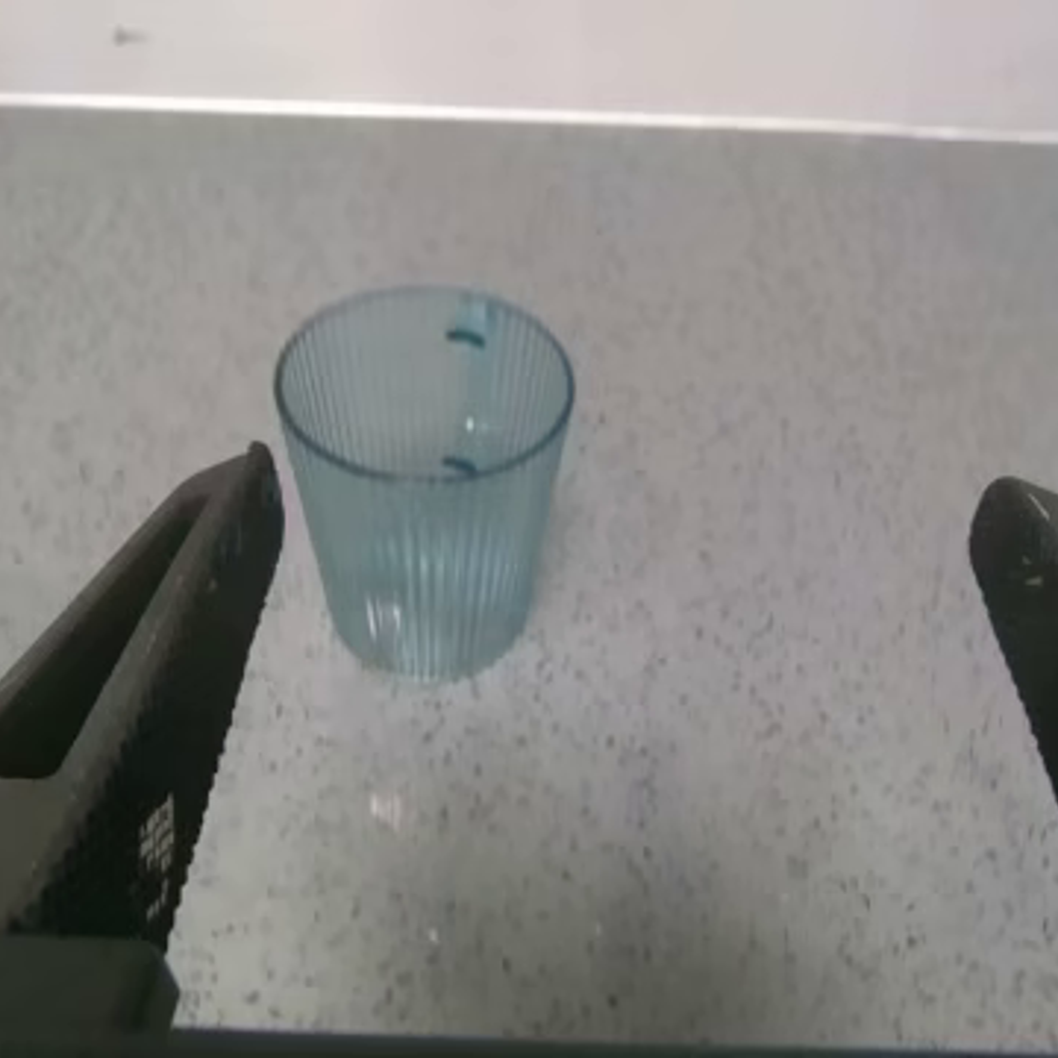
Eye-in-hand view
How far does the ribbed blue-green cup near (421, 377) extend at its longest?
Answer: 5.0 in
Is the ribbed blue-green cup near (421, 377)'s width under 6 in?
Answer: yes
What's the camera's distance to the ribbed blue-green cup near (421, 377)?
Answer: 12.4 in
